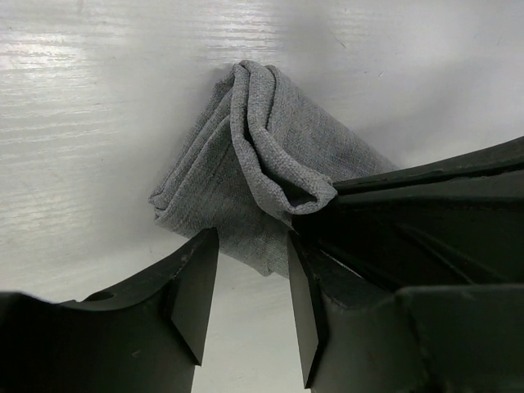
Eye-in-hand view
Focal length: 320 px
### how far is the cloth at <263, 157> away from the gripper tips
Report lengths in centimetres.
4.6 cm.

